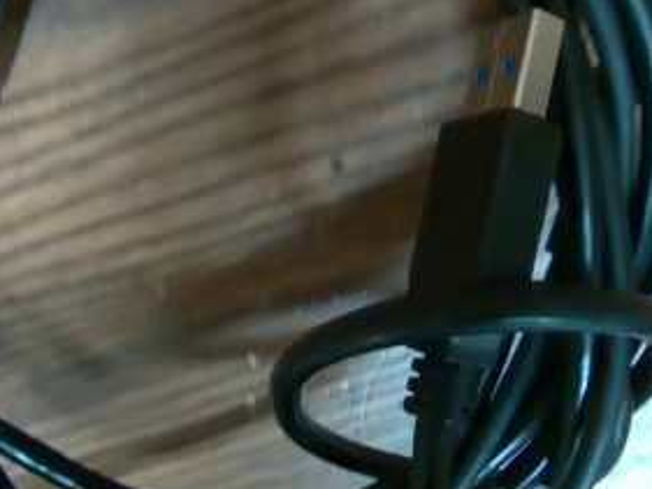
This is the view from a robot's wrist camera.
What distance separates the spot at 490,316 from the camera?
(A) 3 inches
(B) 1 inch
(C) 2 inches
(A)
What distance separates the spot at 444,371 from the camera?
(A) 2 inches
(B) 4 inches
(B)
What distance separates the spot at 328,165 from the camera? [inches] A rough figure will do.
5 inches.
What distance separates the spot at 154,304 from the camera?
(A) 3 inches
(B) 6 inches
(B)
What distance separates the spot at 300,156 from the camera?
(A) 9 inches
(B) 3 inches
(C) 2 inches
(D) 5 inches
(D)
What distance separates the spot at 105,228 from the camera?
(A) 1 inch
(B) 6 inches
(C) 2 inches
(D) 3 inches
(B)
Tell me how far it is between the spot at 154,304 and the spot at 444,371.
(A) 6 inches
(B) 2 inches
(C) 3 inches
(C)
How far away from the viewer does the spot at 272,188 sit?
(A) 11 inches
(B) 6 inches
(B)
